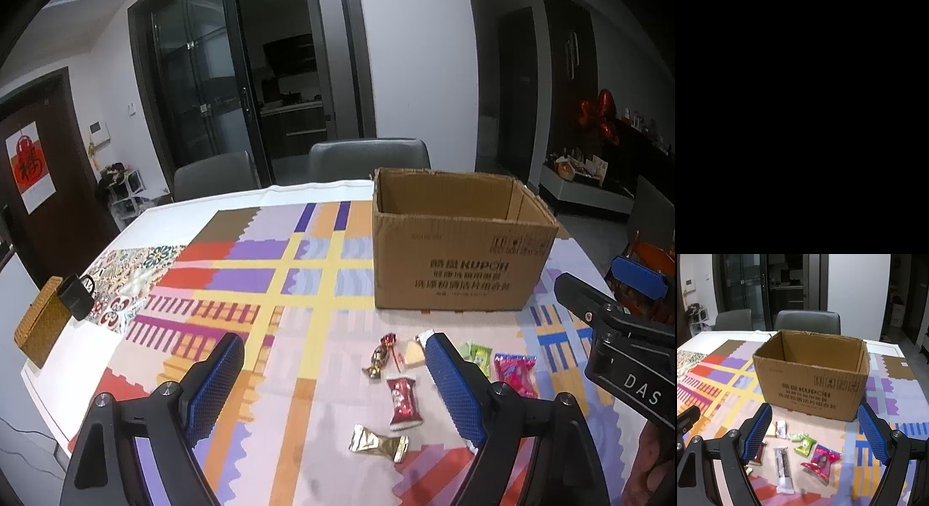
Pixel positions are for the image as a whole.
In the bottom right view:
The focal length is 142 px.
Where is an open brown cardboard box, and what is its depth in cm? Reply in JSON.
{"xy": [812, 387], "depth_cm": 26.9}
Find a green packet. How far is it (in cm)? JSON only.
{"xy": [804, 445], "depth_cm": 25.7}
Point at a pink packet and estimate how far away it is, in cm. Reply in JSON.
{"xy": [822, 460], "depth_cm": 21.8}
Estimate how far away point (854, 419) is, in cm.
32.3
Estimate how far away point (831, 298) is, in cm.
128.4
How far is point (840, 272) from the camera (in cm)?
111.0
